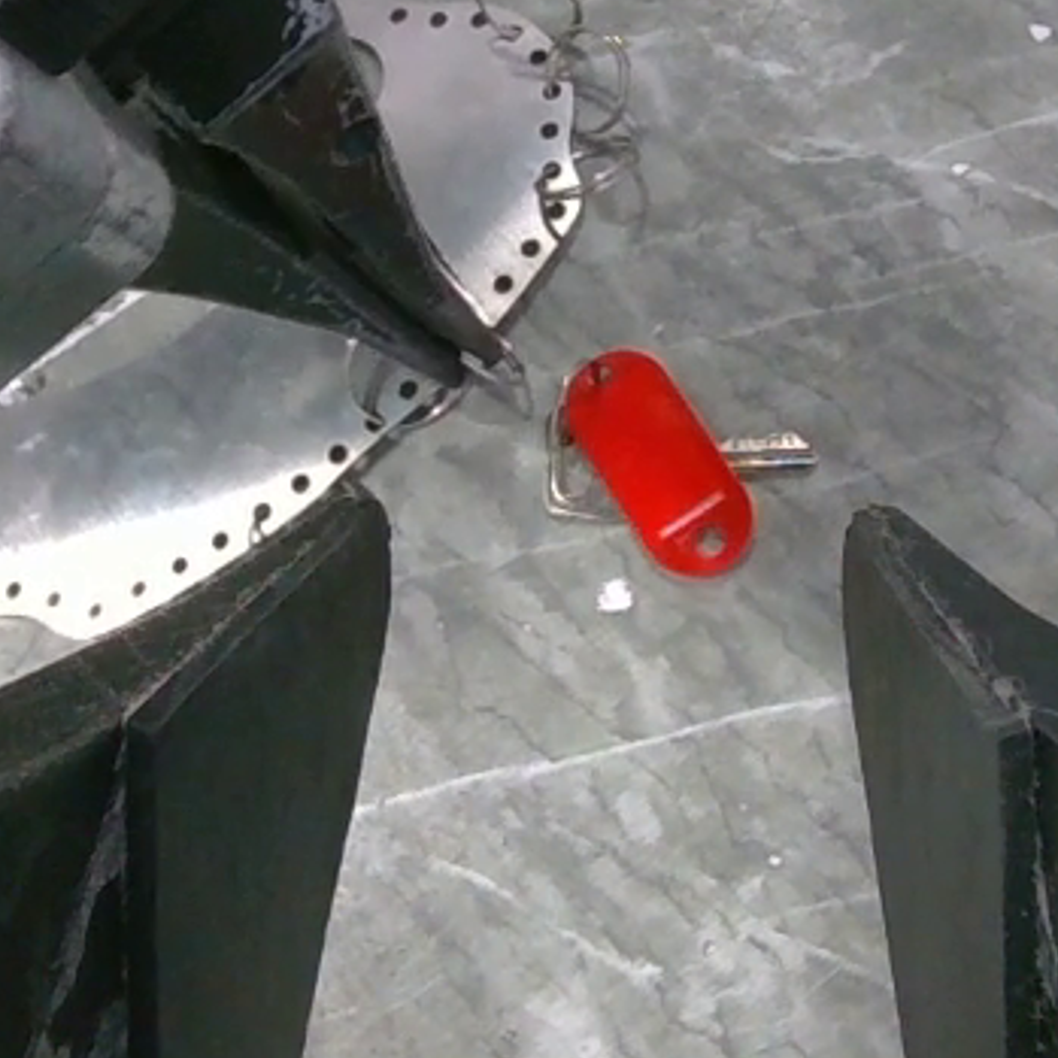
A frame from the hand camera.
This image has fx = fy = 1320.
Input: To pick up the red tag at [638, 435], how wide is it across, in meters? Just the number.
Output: 0.022
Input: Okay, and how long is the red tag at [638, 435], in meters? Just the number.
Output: 0.050
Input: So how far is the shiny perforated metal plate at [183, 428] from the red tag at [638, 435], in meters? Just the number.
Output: 0.099
